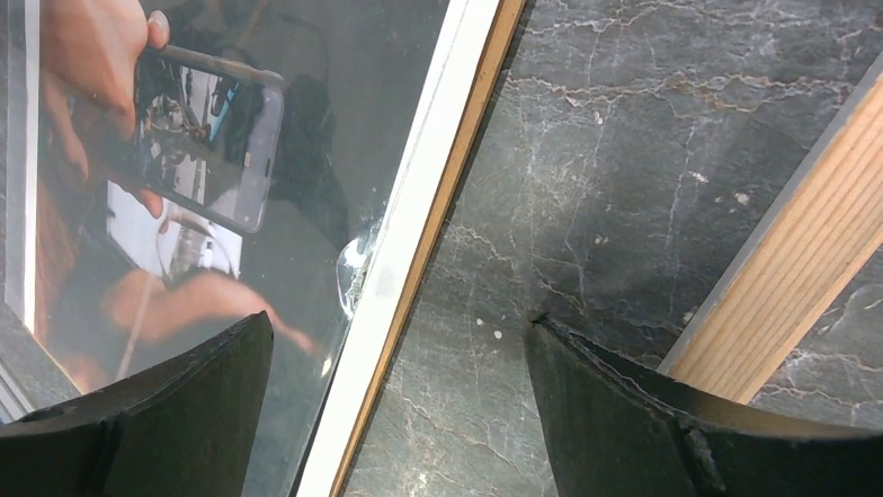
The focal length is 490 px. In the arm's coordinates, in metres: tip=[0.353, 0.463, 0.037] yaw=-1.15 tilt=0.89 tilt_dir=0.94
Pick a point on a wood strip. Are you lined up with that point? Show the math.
Wood strip: at (814, 239)
Where the gripper would land if lowered vertically: (438, 306)
Gap right in the image: about 0.099 m
Gap up in the image: about 0.029 m
Image right, in the arm's axes = (cos(yaw), sin(yaw)) = (cos(-1.15), sin(-1.15)) = (0.408, -0.913)
Image up, in the arm's axes = (-sin(yaw), cos(yaw)) = (0.913, 0.408)
Move = gap right * image right + gap up * image up = 0.099 * (0.408, -0.913) + 0.029 * (0.913, 0.408) = (0.067, -0.079) m
New position = tip + move = (0.353, 0.463) + (0.067, -0.079) = (0.420, 0.384) m
Distance to move = sqrt(0.067^2 + (-0.079)^2) = 0.104 m
Lined up (within 0.02 m)? 0.104 >= 0.02, so no
